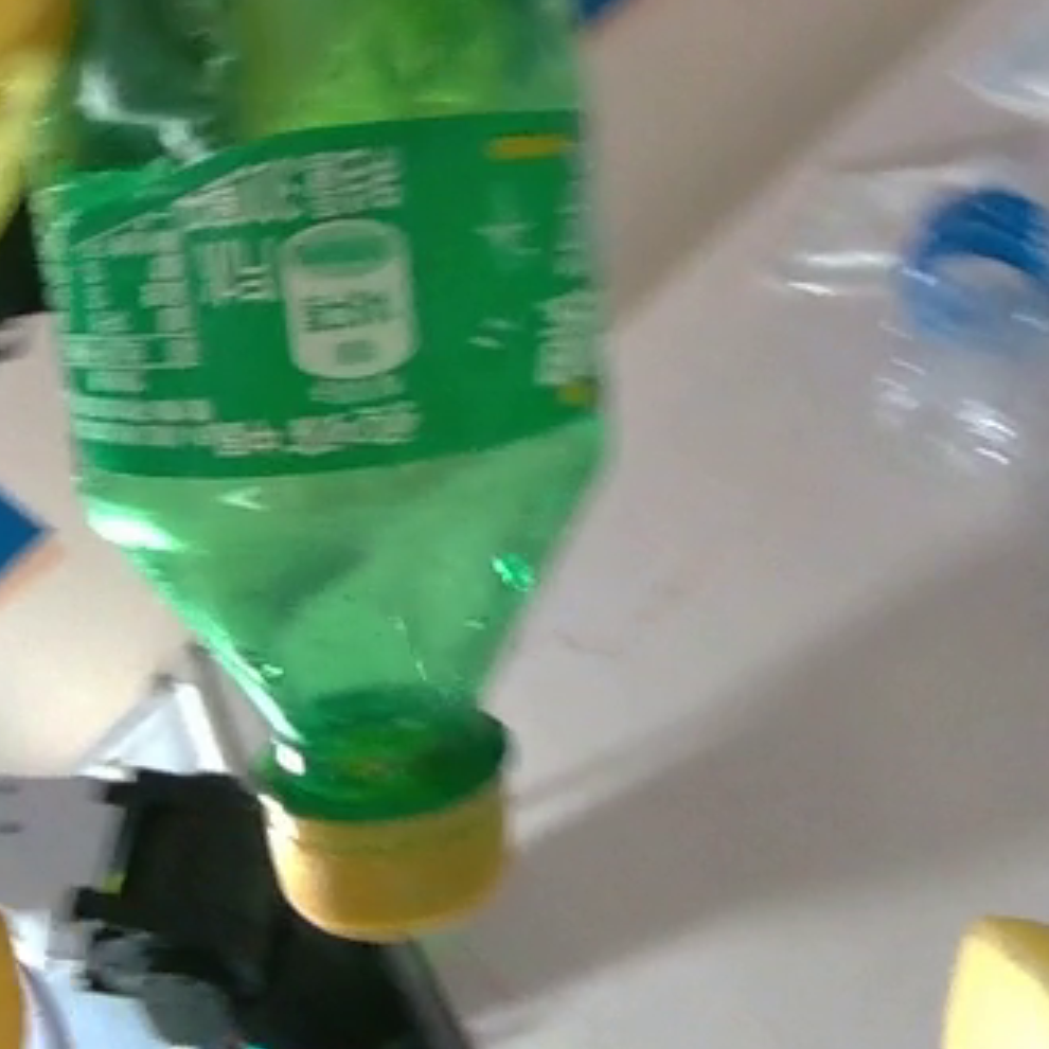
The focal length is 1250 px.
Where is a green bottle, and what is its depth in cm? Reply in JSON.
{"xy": [309, 192], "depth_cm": 11.1}
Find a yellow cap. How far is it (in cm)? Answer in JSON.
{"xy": [389, 878], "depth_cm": 15.0}
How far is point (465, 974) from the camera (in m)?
0.529
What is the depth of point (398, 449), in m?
0.119
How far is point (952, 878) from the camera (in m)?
0.431
